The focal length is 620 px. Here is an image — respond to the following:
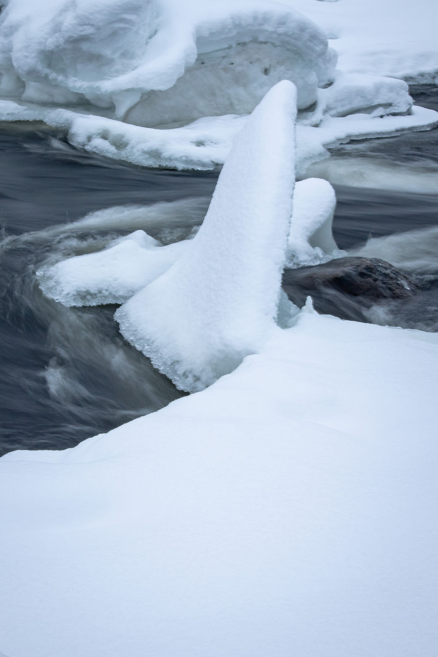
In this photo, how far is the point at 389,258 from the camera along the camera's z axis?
16.6ft

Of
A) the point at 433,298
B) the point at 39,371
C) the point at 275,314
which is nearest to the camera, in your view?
the point at 275,314

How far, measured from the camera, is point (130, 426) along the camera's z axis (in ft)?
6.63

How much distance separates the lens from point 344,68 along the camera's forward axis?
411 inches

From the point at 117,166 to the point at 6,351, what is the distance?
13.1 ft

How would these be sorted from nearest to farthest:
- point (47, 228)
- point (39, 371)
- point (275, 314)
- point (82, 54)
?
point (275, 314)
point (39, 371)
point (47, 228)
point (82, 54)

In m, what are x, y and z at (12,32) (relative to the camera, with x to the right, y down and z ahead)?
(-2.56, -3.68, 7.57)

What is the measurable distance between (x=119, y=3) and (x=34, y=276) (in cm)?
421

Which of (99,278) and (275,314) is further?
(99,278)

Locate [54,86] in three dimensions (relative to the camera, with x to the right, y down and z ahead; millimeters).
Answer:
(-2155, -3181, 8023)

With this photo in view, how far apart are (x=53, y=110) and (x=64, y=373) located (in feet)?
19.3

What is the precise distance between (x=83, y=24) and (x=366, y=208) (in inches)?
151

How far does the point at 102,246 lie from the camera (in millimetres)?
4904

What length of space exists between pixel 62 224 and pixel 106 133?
2390 millimetres

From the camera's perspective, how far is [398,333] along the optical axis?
267 cm

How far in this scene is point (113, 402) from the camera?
311 centimetres

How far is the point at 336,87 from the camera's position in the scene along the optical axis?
849cm

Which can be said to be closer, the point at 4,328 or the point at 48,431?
the point at 48,431

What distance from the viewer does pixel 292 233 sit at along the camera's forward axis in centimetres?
431

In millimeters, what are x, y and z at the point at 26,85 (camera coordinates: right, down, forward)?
(-2654, -3344, 8403)

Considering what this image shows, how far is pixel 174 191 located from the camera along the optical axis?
634cm

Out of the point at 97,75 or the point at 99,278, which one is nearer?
the point at 99,278

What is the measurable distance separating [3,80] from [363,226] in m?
5.69
